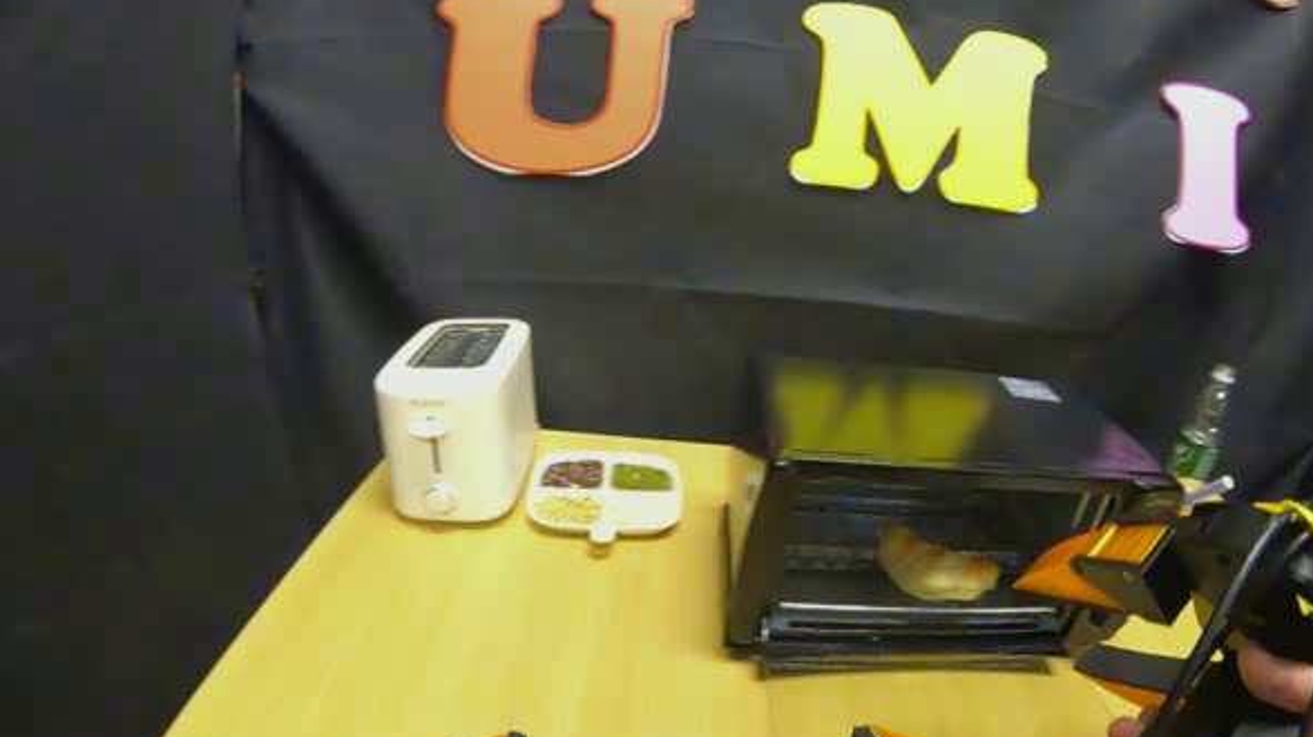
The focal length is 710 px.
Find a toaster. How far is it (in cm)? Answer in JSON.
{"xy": [449, 380], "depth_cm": 56.3}
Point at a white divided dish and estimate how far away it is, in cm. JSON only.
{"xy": [579, 499], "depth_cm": 66.1}
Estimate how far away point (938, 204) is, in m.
0.808
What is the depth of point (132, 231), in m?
0.528
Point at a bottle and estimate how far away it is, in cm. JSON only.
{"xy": [1193, 458], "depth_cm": 69.2}
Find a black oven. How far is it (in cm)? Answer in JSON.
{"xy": [974, 465], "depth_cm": 43.9}
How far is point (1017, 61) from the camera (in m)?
0.732
